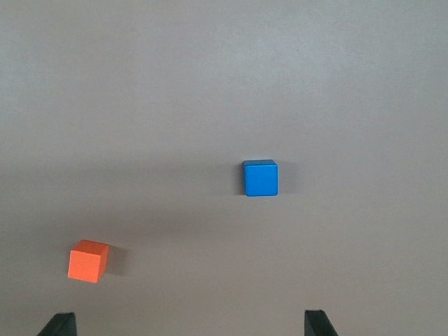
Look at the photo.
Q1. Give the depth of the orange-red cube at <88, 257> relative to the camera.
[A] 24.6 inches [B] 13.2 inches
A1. A

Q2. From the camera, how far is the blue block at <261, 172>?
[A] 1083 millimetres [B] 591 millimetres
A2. B

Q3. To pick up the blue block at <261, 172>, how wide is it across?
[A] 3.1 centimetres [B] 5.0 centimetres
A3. B

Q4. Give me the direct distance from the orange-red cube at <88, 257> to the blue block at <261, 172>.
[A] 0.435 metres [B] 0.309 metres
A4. B

